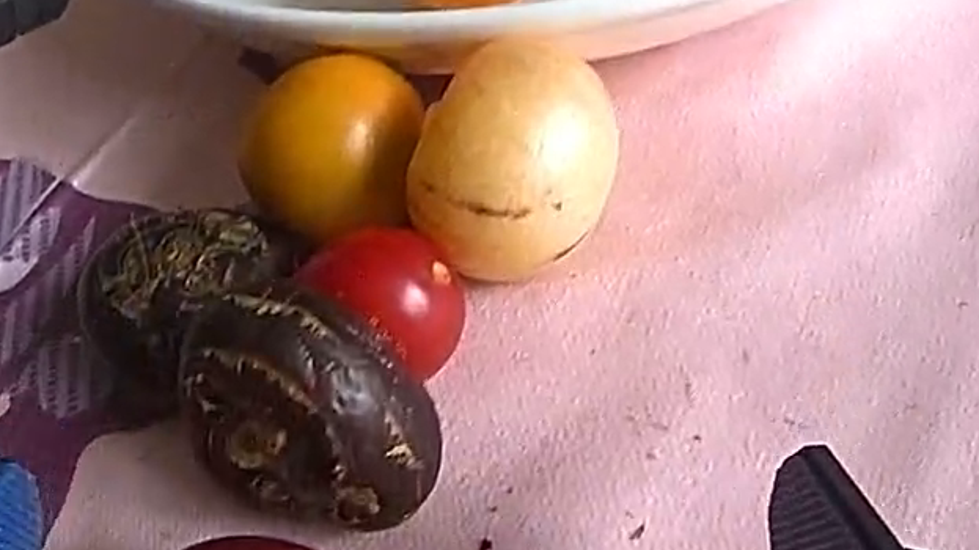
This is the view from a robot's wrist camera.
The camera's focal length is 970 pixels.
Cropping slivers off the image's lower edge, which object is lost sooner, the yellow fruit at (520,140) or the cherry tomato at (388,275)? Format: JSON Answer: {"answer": "the cherry tomato"}
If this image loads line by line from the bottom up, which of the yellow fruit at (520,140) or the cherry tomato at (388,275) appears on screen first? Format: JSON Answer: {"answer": "the cherry tomato"}
